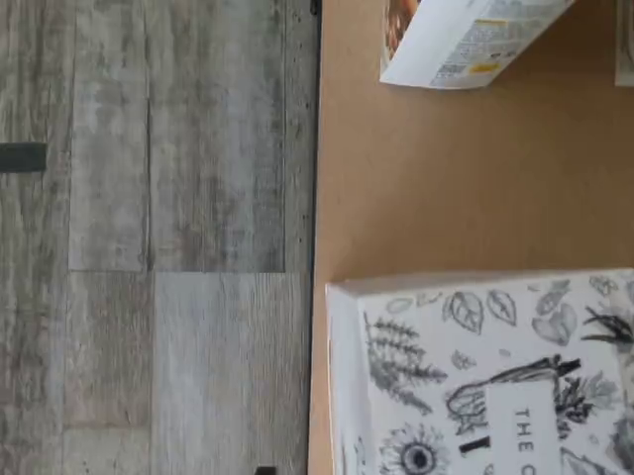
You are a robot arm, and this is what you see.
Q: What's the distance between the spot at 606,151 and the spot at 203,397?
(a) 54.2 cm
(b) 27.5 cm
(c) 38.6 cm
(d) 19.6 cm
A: b
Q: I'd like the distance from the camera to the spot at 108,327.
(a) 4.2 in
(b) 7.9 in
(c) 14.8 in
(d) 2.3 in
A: c
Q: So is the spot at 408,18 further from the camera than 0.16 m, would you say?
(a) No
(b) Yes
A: b
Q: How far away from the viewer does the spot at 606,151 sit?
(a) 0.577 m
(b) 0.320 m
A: b
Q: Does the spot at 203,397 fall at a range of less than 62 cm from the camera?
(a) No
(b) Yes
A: b
